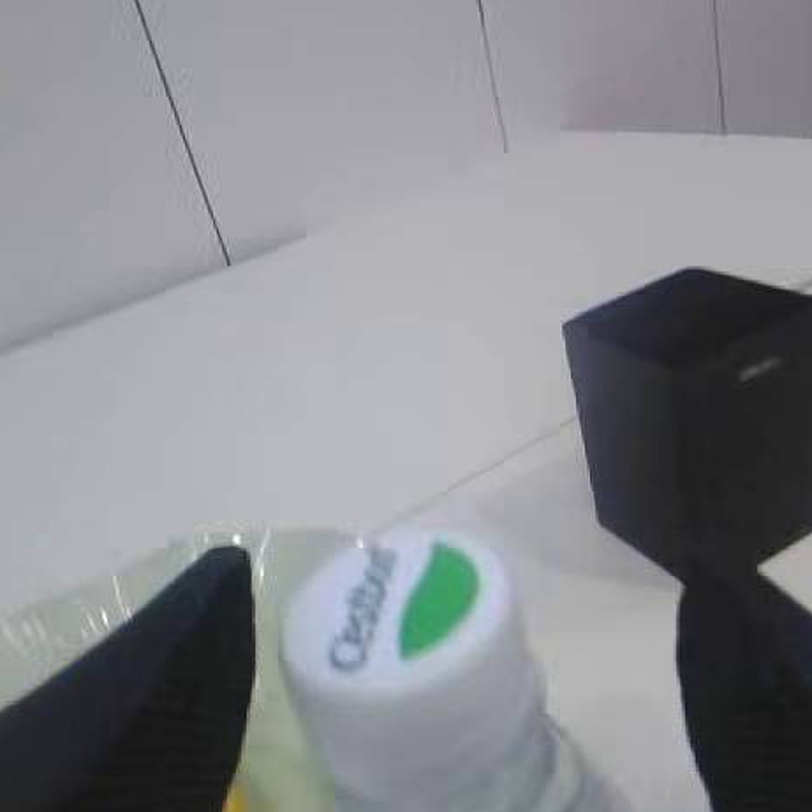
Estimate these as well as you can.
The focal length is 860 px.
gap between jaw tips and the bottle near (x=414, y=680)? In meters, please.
0.018
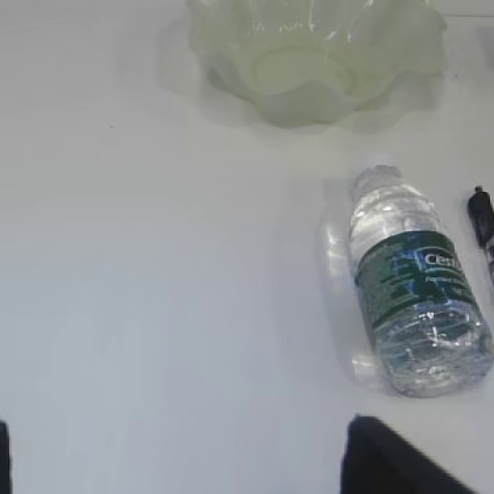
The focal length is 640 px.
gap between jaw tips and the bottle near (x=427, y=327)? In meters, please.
0.270
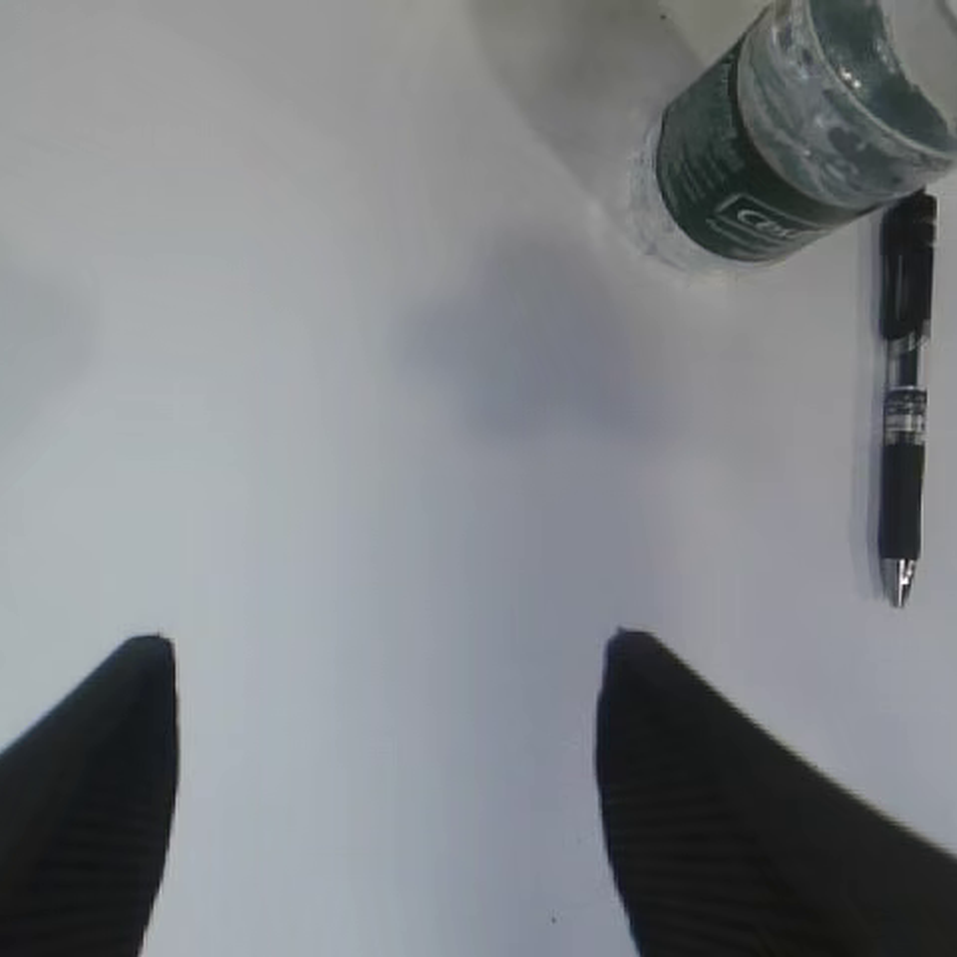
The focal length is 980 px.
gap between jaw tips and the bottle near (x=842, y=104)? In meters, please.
0.183
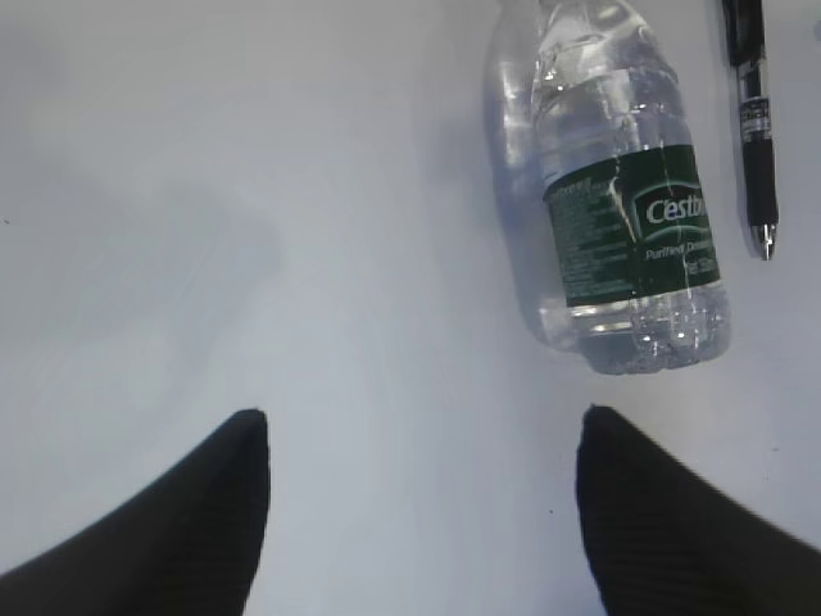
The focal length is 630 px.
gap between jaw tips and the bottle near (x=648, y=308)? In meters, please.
0.147
